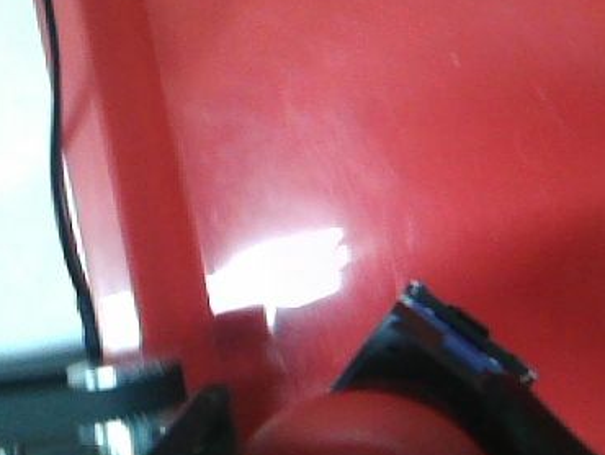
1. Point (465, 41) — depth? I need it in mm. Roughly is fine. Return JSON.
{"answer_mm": 250}
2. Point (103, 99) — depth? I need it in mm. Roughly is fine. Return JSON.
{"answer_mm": 240}
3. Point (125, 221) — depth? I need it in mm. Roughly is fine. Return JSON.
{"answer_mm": 235}
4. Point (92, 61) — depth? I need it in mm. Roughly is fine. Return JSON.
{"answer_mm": 241}
